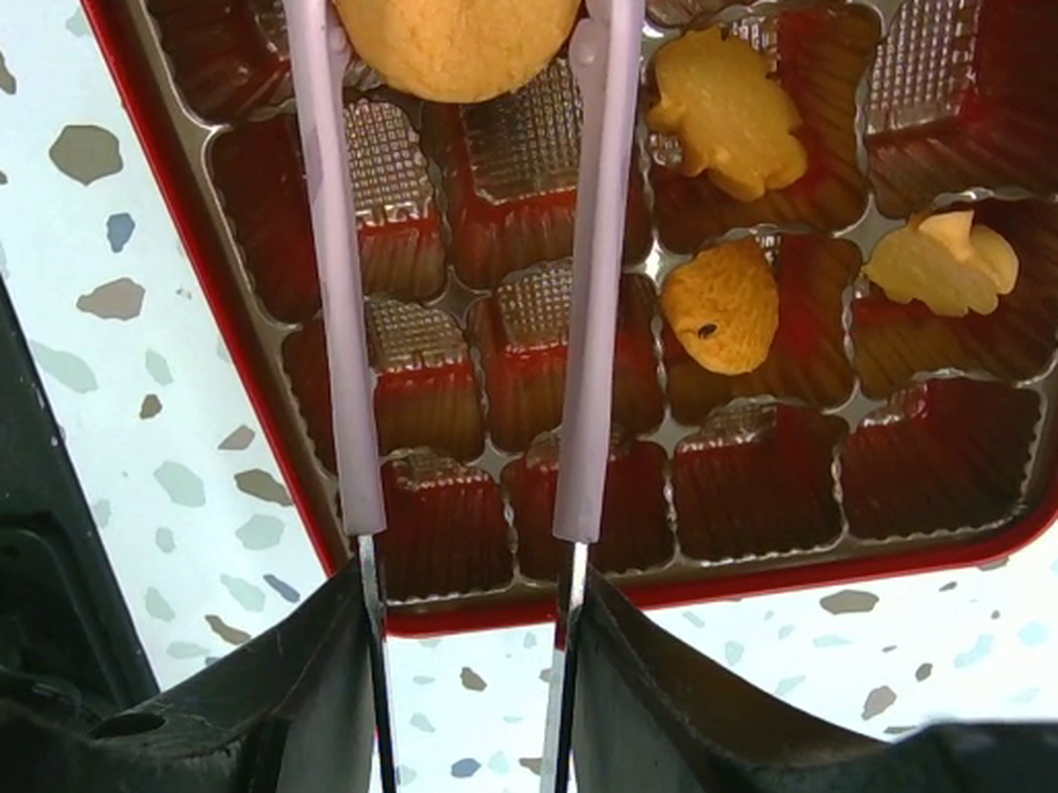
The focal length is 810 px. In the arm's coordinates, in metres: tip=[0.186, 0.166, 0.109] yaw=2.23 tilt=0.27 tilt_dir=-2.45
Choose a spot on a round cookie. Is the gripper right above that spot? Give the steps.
Round cookie: at (450, 35)
Where the gripper would land: (474, 412)
Gap right in the picture ≈ -0.003 m
Gap up in the picture ≈ 0.084 m
Picture right, in the arm's axes = (cos(yaw), sin(yaw)) = (cos(2.23), sin(2.23)) = (-0.612, 0.790)
Picture up, in the arm's axes = (-sin(yaw), cos(yaw)) = (-0.790, -0.612)
Move = gap right × picture right + gap up × picture up = -0.003 × (-0.612, 0.790) + 0.084 × (-0.790, -0.612) = (-0.065, -0.054) m
Goal = tip + move = (0.186, 0.166) + (-0.065, -0.054) = (0.121, 0.112) m
Length of the move = √((-0.065)² + (-0.054)²) = 0.085 m
Lined up (within 0.02 m)? 0.085 ≥ 0.02, so no
